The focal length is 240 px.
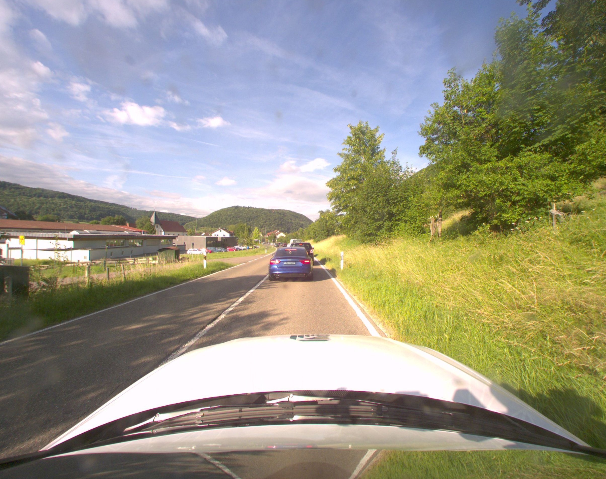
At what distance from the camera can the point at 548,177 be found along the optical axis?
721cm

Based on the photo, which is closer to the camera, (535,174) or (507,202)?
(535,174)

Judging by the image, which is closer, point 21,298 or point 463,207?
point 21,298

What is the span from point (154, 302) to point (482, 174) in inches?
402

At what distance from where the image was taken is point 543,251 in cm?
508

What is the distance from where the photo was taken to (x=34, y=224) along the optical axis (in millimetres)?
58100

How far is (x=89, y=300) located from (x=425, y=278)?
28.5 ft

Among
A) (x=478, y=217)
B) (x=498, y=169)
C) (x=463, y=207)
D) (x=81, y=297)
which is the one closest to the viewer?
(x=81, y=297)

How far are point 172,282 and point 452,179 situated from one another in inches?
433

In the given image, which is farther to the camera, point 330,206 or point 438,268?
point 330,206

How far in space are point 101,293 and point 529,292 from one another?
30.7ft

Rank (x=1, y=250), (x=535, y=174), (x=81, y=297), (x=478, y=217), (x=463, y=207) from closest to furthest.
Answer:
(x=1, y=250), (x=81, y=297), (x=535, y=174), (x=478, y=217), (x=463, y=207)

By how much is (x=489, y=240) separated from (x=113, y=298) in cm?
1145

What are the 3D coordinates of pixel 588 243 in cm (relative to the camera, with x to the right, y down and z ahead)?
(634, 9, 532)

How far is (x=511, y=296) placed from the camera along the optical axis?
4351 mm

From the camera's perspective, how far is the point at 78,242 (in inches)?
1823

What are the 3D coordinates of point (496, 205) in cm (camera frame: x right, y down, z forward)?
(681, -116, 853)

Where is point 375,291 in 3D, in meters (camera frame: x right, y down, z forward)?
(2.00, 1.42, 6.67)

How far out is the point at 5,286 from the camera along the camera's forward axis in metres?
7.00

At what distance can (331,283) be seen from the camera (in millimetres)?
8988

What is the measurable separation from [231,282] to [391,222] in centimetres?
1405

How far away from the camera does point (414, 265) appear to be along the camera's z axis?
27.2 feet

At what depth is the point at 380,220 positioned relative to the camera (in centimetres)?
2111
